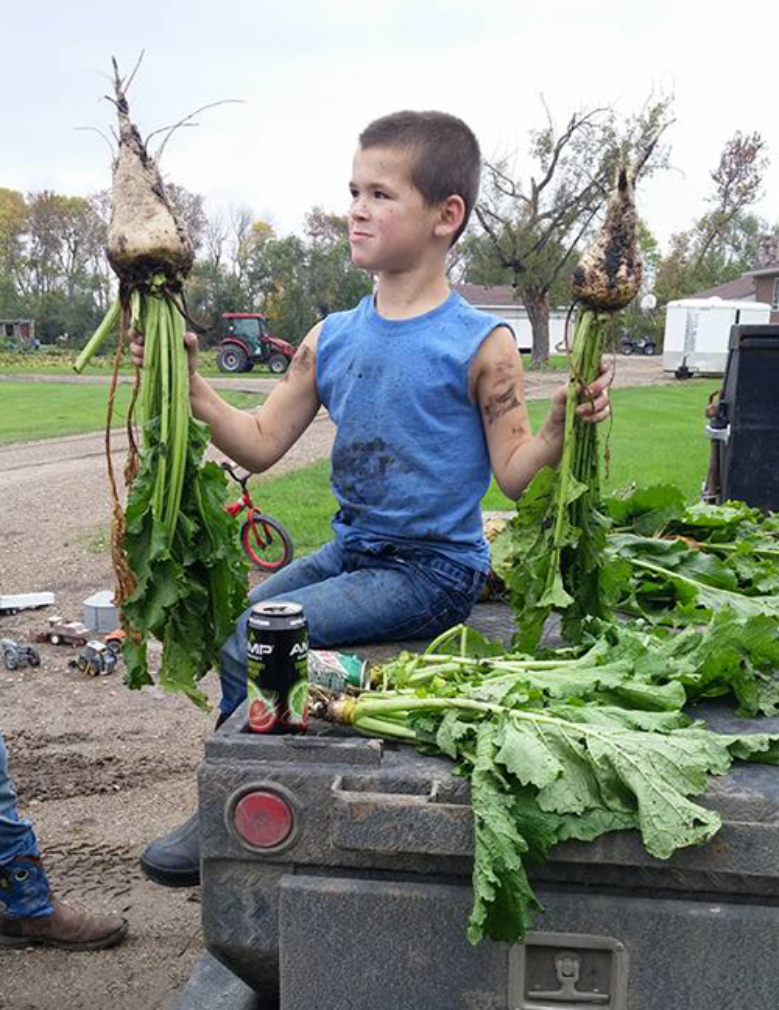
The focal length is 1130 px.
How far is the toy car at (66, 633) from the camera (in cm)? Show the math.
Endpoints: (48, 630), (90, 634)
Physical span ≈ 24.6 cm
Span in pixels = sqrt((90 - 48)^2 + (634 - 630)^2) = 42 px
Distance = focal length * physical span / span in pixels = 1130 * 24.6 / 42 = 661.9 cm
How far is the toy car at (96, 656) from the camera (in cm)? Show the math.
Endpoints: (68, 663), (117, 663)
Physical span ≈ 26.0 cm
Span in pixels = 117 - 68 = 49 px
Distance = focal length * physical span / span in pixels = 1130 * 26.0 / 49 = 599.6 cm
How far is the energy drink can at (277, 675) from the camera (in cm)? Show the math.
Endpoints: (277, 601), (277, 732)
Physical span ≈ 26.4 cm
Span in pixels = 732 - 601 = 131 px
Distance = focal length * physical span / span in pixels = 1130 * 26.4 / 131 = 227.7 cm
